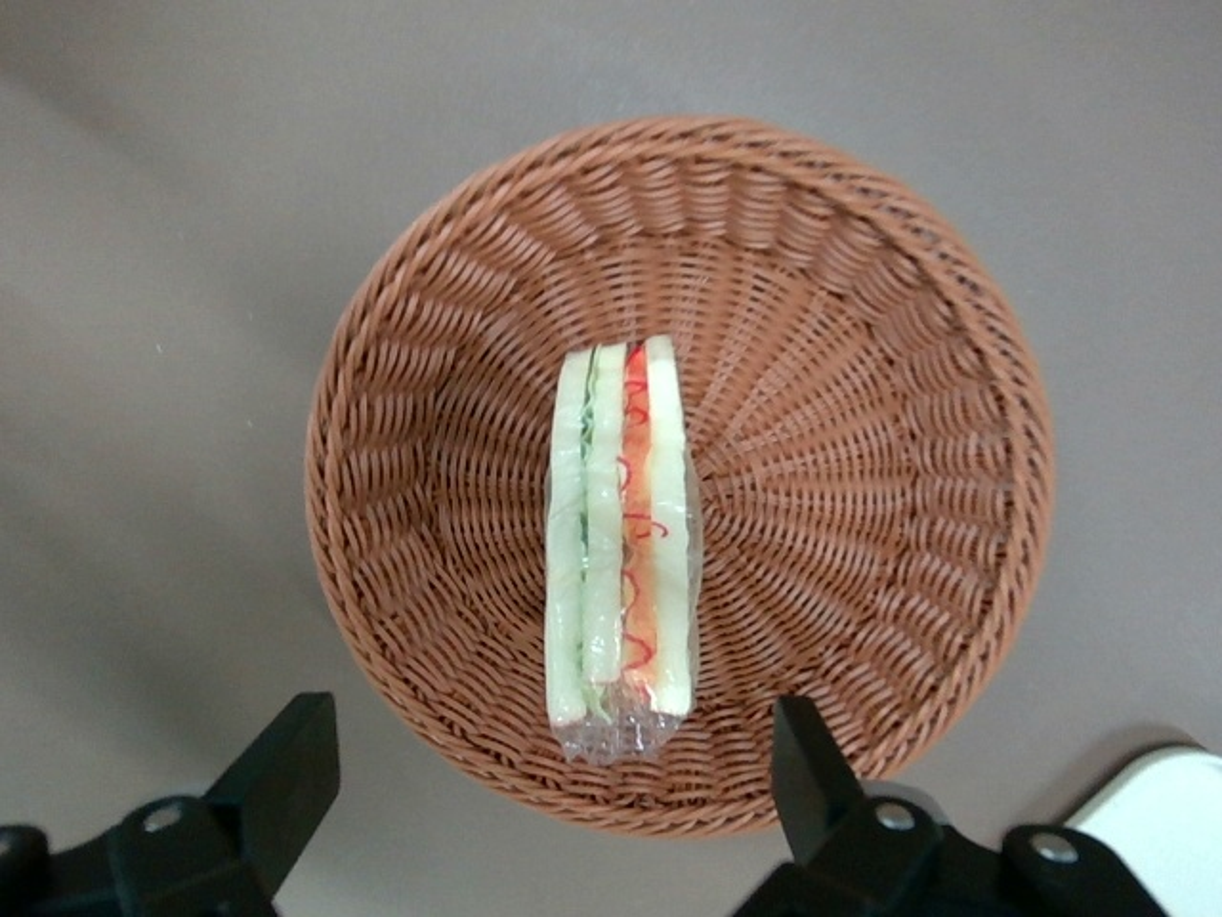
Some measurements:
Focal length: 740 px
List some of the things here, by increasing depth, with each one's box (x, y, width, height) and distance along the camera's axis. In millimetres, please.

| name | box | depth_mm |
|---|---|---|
| wrapped sandwich | [544, 336, 157, 426] | 256 |
| brown wicker basket | [307, 118, 745, 717] | 326 |
| white plastic object | [1065, 747, 157, 170] | 368 |

